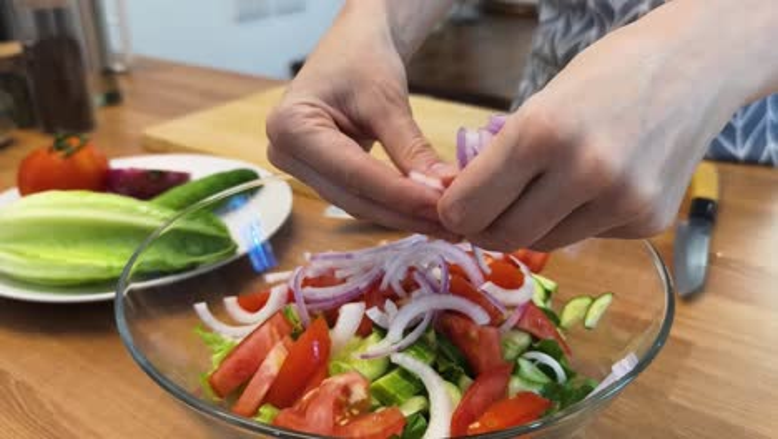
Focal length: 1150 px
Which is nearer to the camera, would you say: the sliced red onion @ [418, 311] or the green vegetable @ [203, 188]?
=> The sliced red onion is closest.
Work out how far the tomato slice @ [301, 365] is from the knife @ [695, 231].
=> They're about 26.9 centimetres apart.
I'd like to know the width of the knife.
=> Probably around 2.1 centimetres.
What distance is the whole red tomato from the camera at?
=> Around 76.1 centimetres.
